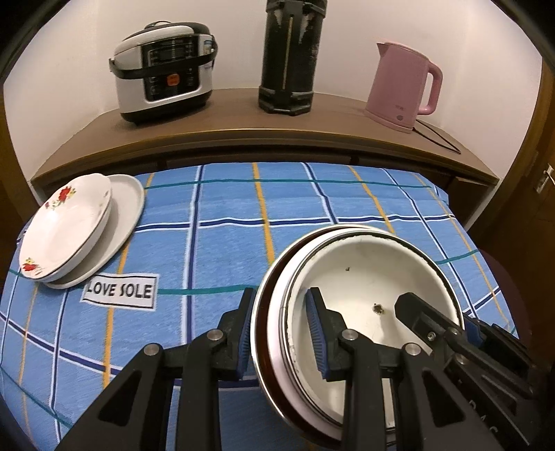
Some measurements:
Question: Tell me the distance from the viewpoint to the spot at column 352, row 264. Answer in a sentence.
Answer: The spot at column 352, row 264 has a depth from the camera of 0.130 meters.

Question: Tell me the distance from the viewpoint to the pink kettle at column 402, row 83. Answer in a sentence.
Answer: The pink kettle at column 402, row 83 has a depth from the camera of 0.339 meters.

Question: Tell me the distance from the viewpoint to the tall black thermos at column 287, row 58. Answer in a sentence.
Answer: The tall black thermos at column 287, row 58 has a depth from the camera of 0.264 meters.

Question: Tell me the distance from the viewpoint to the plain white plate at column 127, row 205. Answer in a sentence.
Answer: The plain white plate at column 127, row 205 has a depth from the camera of 0.229 meters.

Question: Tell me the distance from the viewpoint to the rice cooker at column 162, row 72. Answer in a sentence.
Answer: The rice cooker at column 162, row 72 has a depth from the camera of 0.236 meters.

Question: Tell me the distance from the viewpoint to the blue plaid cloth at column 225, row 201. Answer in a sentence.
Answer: The blue plaid cloth at column 225, row 201 has a depth from the camera of 0.246 meters.

